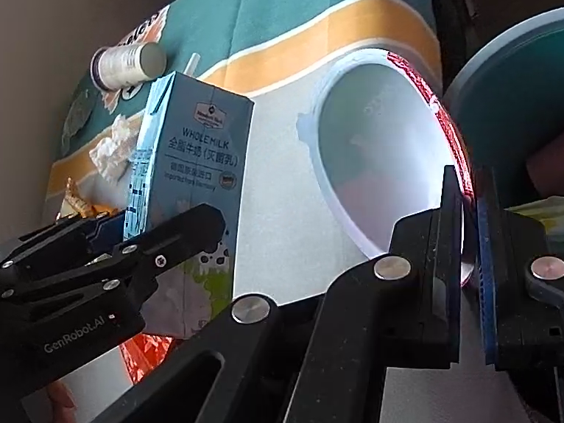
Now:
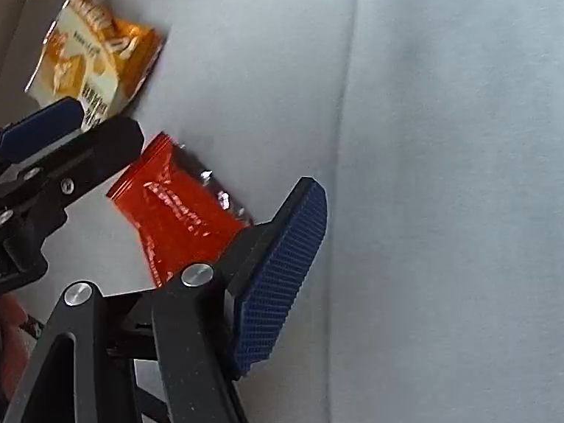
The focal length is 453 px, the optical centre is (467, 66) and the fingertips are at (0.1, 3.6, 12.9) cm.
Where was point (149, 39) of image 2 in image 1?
[119, 213]
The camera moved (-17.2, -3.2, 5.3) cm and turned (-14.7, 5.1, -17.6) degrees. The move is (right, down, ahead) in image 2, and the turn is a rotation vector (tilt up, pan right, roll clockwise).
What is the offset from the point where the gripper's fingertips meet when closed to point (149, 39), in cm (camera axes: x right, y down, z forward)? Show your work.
Match in image 1: (119, 213)
Lens distortion: too large to triangulate
Estimated depth ≈ 25.1 cm
Right of the camera ≈ -21.5 cm
Down from the camera ≈ -1.8 cm
Offset = (right, down, depth) − fingertips = (-21.5, -1.8, 25.1) − (0.1, 3.6, 12.9) = (-21.6, -5.4, 12.2) cm
Is that point where the fingertips would close? no
